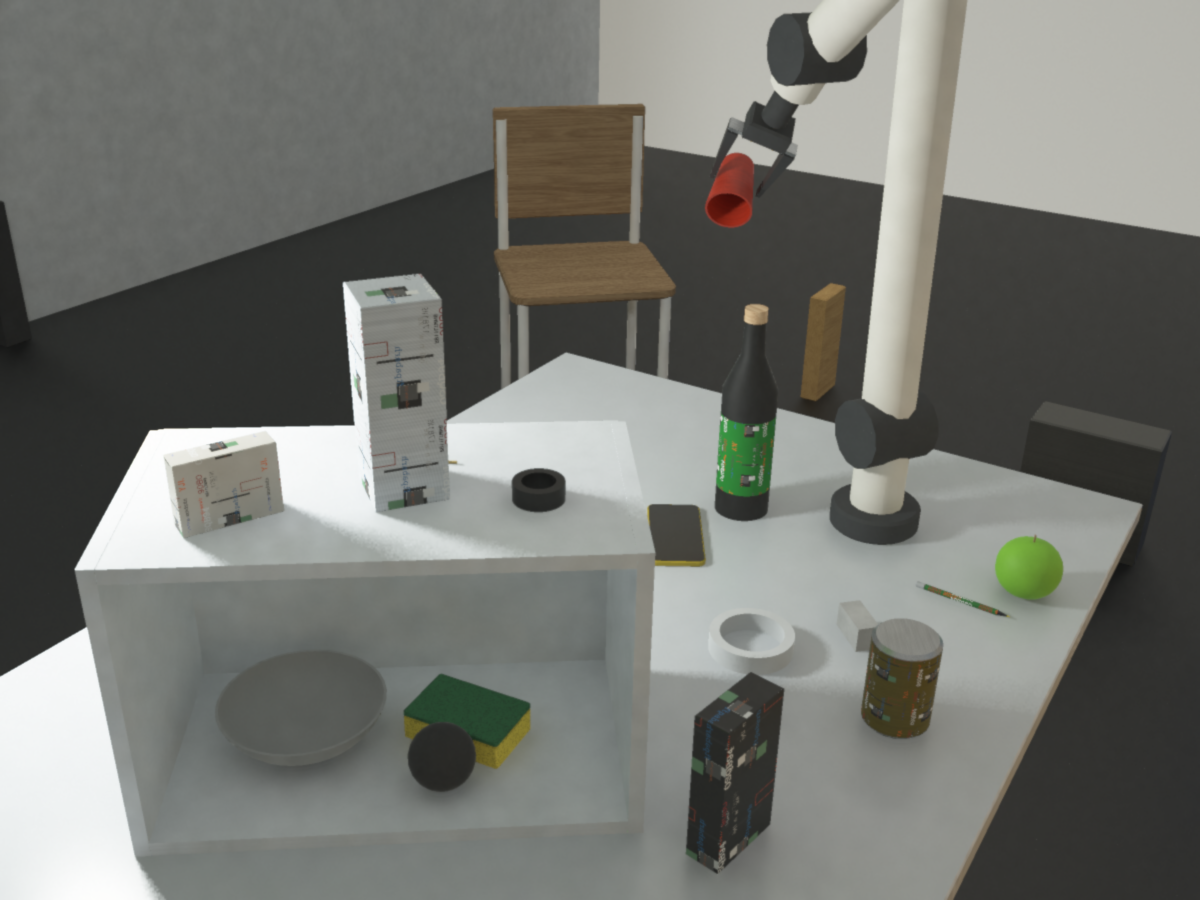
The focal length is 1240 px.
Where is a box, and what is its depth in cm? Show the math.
Location: (224, 483)
Endpoints: (170, 496), (279, 471)
Size in pixels = √((279 - 170)² + (496 - 471)²) = 112 px
Real size ≈ 9.3 cm
Distance = focal length × real size / size in pixels = 1240 × 9.3 / 112 = 103.0 cm
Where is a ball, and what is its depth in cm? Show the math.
Location: (441, 756)
Endpoints: (442, 722), (442, 791)
Size in pixels = 791 - 722 = 69 px
Real size ≈ 6.5 cm
Distance = focal length × real size / size in pixels = 1240 × 6.5 / 69 = 116.8 cm
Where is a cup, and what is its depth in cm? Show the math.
Location: (732, 192)
Endpoints: (728, 226), (731, 153)
Size in pixels = √((731 - 728)² + (226 - 153)²) = 73 px
Real size ≈ 11.1 cm
Distance = focal length × real size / size in pixels = 1240 × 11.1 / 73 = 188.5 cm
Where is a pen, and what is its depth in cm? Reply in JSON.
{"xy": [960, 599], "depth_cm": 155.6}
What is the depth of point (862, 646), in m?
1.463
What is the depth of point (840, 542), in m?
1.685
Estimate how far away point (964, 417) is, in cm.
364.8
